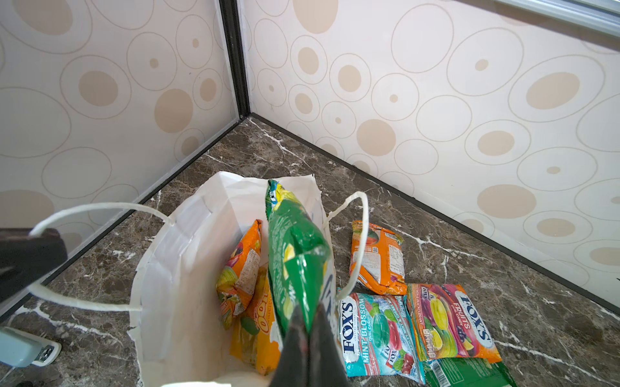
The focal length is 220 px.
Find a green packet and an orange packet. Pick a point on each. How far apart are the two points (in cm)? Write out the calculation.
Green packet: at (449, 371), depth ~ 37.1 cm
Orange packet: at (235, 285), depth ~ 30.3 cm
Gap in the image plane ~ 38.0 cm
Depth gap = 37.1 - 30.3 = 6.8 cm
Distance = sqrt(gap in the image plane**2 + depth gap**2) = sqrt(38.0**2 + 6.8**2) = 38.6 cm
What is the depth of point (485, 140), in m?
0.453
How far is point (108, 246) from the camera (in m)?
0.447
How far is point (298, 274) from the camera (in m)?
0.083
